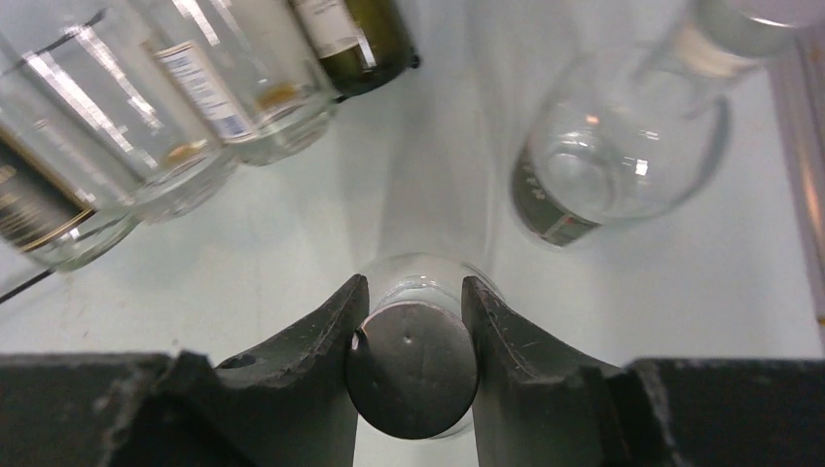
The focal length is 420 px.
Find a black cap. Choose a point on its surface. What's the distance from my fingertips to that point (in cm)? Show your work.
Where the fingertips would meet: at (413, 284), depth ≈ 14.9 cm
Black cap: at (411, 359), depth ≈ 10.0 cm
Forward = object depth − fingertip depth = 10.0 − 14.9 = -4.9 cm
Right of the fingertips ≈ 0.0 cm
Down from the fingertips ≈ 1.2 cm
Straight-line distance = √(forward² + right² + down²) = √((-4.9)² + 0.0² + 1.2²) = 5.0 cm
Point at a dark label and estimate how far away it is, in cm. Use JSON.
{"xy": [41, 211], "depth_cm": 27.7}
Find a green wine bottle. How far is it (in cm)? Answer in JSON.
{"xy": [353, 28], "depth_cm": 29.3}
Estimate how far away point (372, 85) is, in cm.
32.0
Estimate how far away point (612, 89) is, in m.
0.18
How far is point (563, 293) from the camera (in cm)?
32.6
